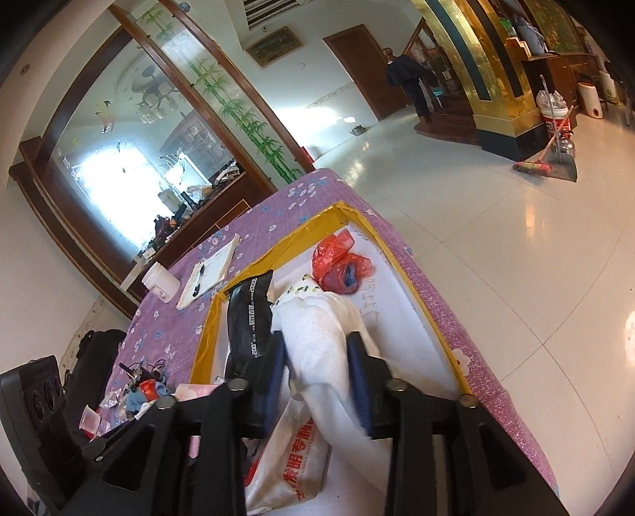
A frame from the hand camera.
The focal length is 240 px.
Prompt: Is point (451, 395) less than 200 mm from the camera? Return a boolean.
Response: True

Prompt: Give me the range from the camera to point (351, 88). In mm, please. A rough figure will do.
Response: Approx. 3569 mm.

Prompt: Looking at this photo, what's the depth of point (292, 215)? In mm, please. A rough figure will do.
Response: Approx. 514 mm.

Prompt: Between point (364, 167) and point (376, 420), how far is it? In mm, please. A rough figure will do.
Response: Approx. 2941 mm.

Prompt: Compute the norm of the vector from point (451, 395) to point (378, 147). In mm, please. A rough figure will do.
Response: Approx. 3408 mm.

Prompt: Is distance camera to point (364, 167) smaller than 6000 mm? Return a boolean.
Response: True

Prompt: the depth at point (284, 454)? In mm, please. A rough figure will do.
Response: Approx. 109 mm.

Prompt: What distance separates point (376, 420) from the camera? In mm, please. A rough figure will do.
Response: Approx. 65 mm.

